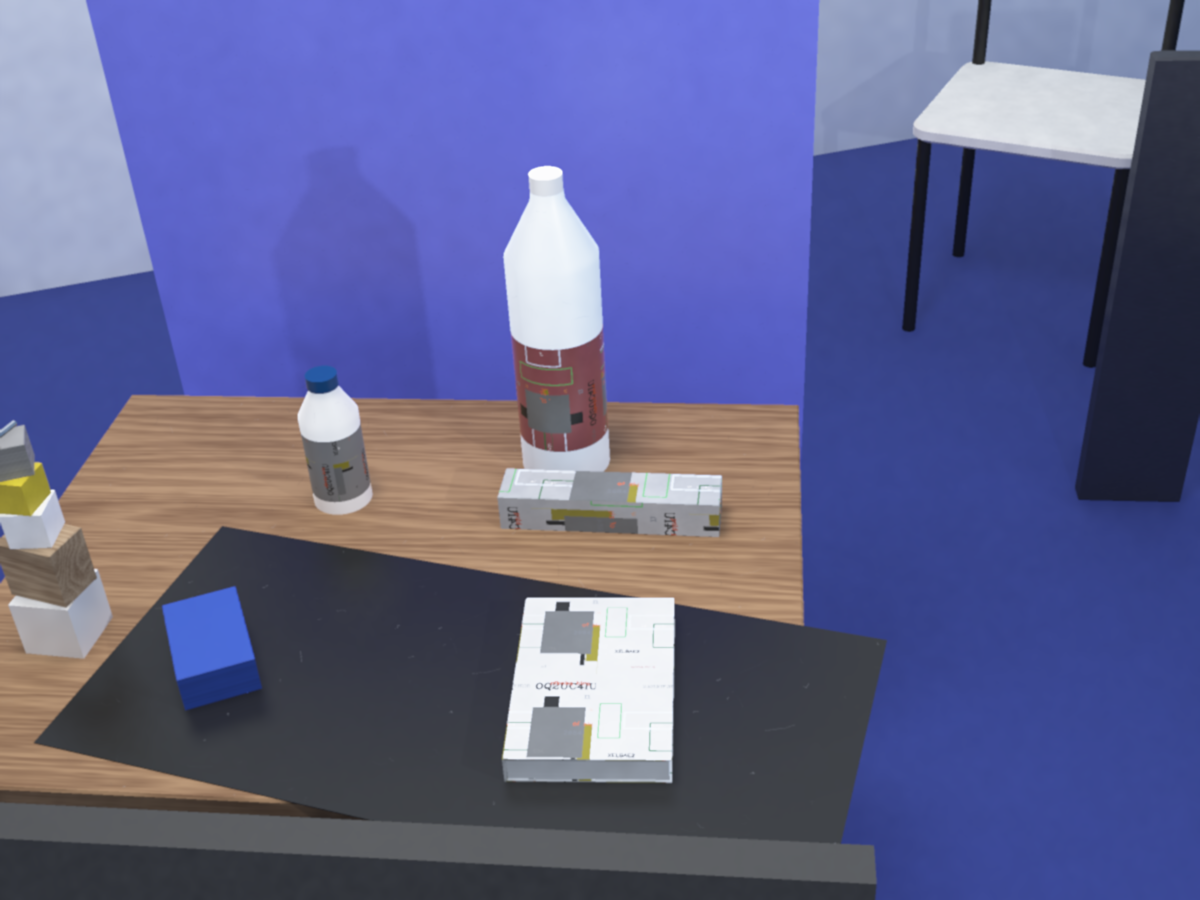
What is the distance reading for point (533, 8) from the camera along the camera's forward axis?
144.1 centimetres

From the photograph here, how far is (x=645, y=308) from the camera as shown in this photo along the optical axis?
5.327 ft

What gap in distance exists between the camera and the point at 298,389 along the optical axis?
173.7 cm

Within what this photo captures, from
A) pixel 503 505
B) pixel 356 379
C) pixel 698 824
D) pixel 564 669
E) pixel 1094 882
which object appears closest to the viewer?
pixel 698 824

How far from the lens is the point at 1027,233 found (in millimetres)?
3402

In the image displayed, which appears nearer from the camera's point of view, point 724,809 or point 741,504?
point 724,809

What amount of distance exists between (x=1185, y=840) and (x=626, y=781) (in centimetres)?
115.1

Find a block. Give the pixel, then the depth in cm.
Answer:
(49, 568), 117.3 cm

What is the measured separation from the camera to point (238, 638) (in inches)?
46.57

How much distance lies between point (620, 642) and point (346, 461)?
1.140 feet

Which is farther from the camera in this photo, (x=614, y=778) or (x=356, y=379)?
(x=356, y=379)

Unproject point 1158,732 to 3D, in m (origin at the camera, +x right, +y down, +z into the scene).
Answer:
(0.810, 0.410, 2.058)

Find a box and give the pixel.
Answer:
(210, 648)

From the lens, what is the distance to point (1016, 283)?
319.8cm

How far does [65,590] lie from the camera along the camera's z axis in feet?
3.90

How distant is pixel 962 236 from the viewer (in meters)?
3.29

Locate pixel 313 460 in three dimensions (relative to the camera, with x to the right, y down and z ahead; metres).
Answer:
(-0.273, 0.010, 1.350)

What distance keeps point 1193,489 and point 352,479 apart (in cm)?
174.8

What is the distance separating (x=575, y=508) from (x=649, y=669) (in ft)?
0.74
